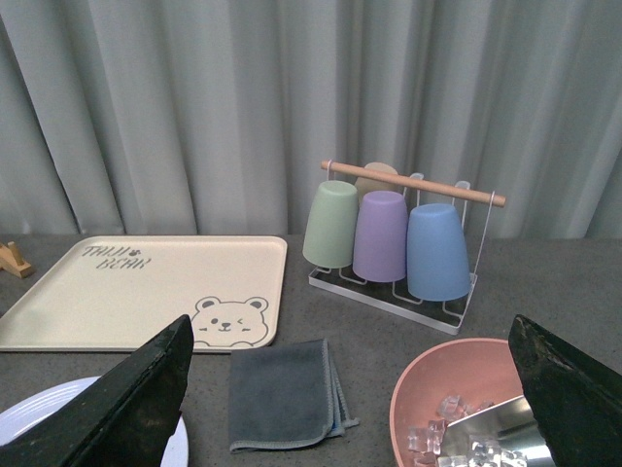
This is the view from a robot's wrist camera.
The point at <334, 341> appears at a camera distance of 50.9 cm.
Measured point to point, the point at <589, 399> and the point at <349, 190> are 45.6 cm apart.
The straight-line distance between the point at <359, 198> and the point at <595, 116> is 44.0 cm.
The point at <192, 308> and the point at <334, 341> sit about 21.2 cm from each other.
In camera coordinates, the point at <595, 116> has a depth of 63.9 cm.
